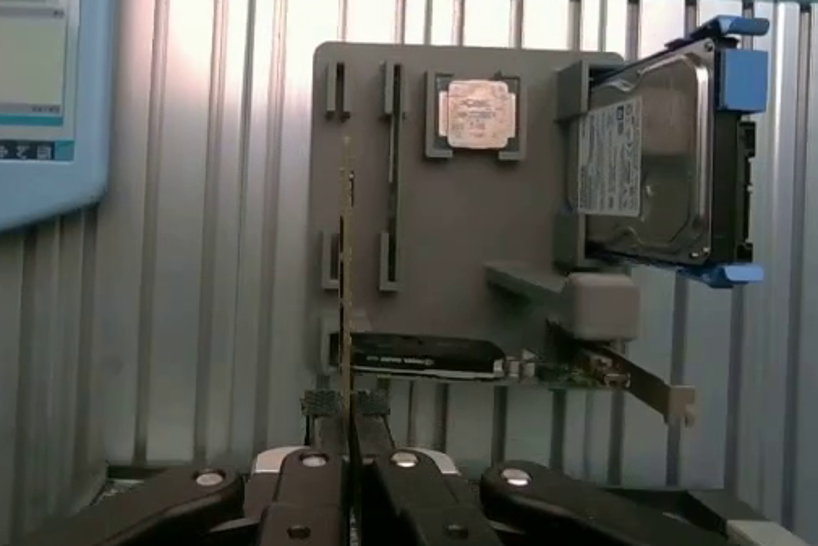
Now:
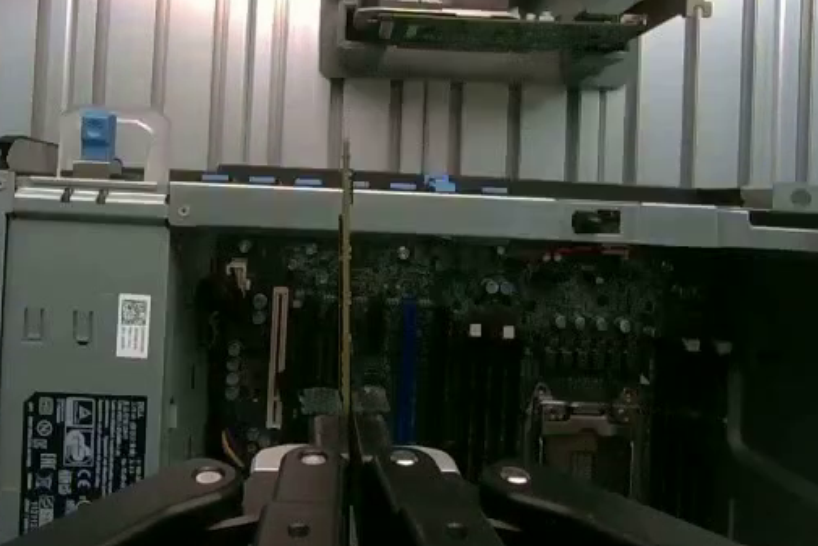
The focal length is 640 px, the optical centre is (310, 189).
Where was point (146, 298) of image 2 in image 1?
out of view
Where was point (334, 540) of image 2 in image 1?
on the gripper
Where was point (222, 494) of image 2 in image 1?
on the gripper
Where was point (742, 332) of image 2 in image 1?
out of view
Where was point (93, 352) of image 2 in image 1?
out of view
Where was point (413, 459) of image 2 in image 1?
on the gripper
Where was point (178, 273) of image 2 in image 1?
out of view
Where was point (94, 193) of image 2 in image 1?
out of view
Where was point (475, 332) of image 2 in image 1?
out of view
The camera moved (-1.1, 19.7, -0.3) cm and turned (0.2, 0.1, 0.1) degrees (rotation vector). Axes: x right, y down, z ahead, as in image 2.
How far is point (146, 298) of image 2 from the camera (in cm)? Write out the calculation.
In image 1: out of view, so can't triangulate
Depth by eye ≈ 25.9 cm
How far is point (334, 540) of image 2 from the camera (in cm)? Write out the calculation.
In image 1: it moves with the camera, so can't triangulate
Depth by eye ≈ 7.9 cm
